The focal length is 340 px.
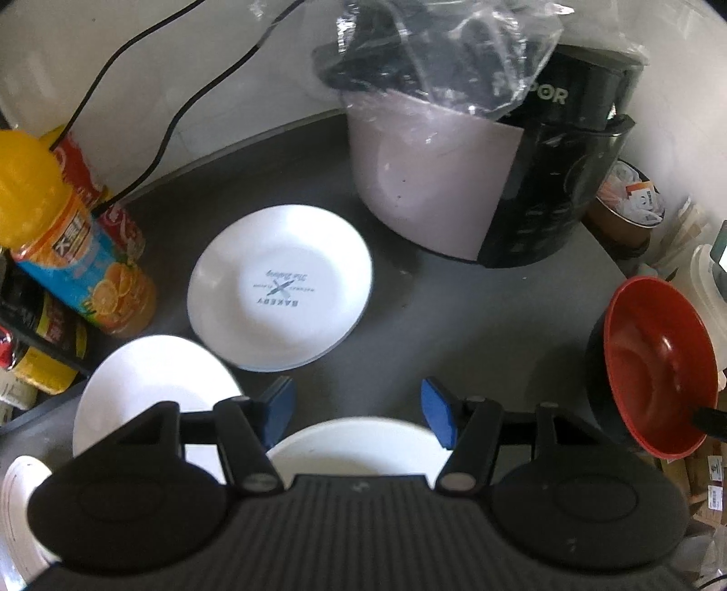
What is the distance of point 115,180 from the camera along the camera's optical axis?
0.320 metres

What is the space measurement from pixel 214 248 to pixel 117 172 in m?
0.184

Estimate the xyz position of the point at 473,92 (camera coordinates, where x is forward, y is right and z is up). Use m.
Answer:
(0.144, 0.057, 0.104)

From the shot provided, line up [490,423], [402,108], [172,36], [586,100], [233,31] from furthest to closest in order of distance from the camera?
[233,31]
[172,36]
[402,108]
[586,100]
[490,423]

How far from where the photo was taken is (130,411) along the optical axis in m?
0.257

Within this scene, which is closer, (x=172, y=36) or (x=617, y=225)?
(x=172, y=36)

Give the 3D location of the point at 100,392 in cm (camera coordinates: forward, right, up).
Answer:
(24.6, -25.6, -9.5)

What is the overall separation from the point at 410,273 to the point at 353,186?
0.140 metres

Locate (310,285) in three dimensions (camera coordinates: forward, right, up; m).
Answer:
(0.323, -0.050, 0.009)

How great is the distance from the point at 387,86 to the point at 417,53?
3.3cm

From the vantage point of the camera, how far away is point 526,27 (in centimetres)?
10.8

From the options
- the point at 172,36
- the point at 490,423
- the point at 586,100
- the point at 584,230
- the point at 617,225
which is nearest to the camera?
the point at 490,423

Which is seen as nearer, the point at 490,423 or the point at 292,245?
the point at 490,423

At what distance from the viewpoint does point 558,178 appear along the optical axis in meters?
0.198

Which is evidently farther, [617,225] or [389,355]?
[617,225]

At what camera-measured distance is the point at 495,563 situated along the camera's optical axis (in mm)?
36

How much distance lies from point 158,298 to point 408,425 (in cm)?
30.2

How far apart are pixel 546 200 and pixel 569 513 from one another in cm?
23.2

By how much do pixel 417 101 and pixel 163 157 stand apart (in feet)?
1.093

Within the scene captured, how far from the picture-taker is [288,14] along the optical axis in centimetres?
26.4

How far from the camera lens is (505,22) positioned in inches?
4.30

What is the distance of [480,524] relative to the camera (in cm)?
4.5

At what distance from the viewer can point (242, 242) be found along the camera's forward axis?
13.16 inches
